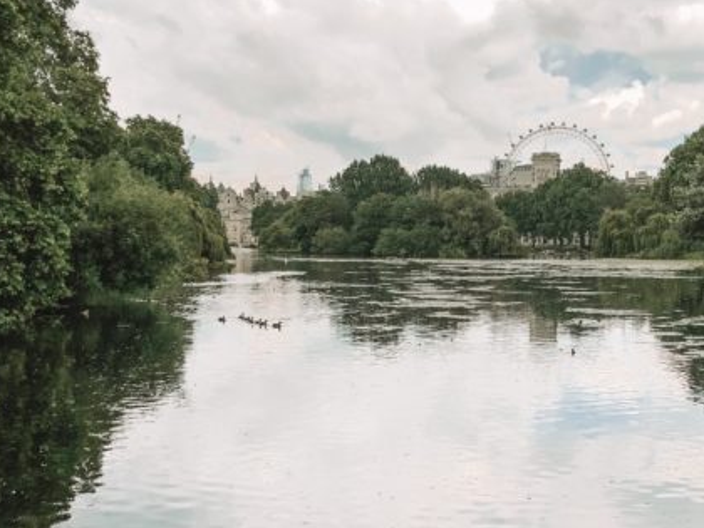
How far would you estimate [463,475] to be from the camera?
12489mm

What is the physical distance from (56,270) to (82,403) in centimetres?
875

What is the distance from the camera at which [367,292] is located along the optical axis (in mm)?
54792

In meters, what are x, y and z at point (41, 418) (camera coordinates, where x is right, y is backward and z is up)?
(-6.16, -16.83, -3.10)

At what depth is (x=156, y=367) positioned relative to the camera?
2338cm

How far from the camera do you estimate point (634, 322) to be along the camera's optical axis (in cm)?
3368

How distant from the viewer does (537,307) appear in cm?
4124

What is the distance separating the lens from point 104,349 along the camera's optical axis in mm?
27002

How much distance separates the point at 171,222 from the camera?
4339 cm

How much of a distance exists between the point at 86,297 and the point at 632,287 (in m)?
36.3

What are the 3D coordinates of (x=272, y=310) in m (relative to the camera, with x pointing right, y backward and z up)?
(-3.92, -41.36, -2.39)

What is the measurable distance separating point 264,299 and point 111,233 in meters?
12.0

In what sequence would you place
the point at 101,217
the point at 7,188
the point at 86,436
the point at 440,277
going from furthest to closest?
1. the point at 440,277
2. the point at 101,217
3. the point at 7,188
4. the point at 86,436

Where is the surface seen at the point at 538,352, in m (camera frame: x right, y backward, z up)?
(5.93, -25.26, -2.82)

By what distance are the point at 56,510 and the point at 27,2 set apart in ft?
83.7

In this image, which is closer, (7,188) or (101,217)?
(7,188)

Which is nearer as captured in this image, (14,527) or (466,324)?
(14,527)

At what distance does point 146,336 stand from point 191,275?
40.9 meters

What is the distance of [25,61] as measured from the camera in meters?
28.0

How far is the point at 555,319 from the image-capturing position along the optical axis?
35223 millimetres

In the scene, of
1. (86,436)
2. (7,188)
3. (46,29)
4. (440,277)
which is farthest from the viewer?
(440,277)

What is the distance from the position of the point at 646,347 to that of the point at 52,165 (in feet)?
63.4

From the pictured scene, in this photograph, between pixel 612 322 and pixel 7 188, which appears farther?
pixel 612 322
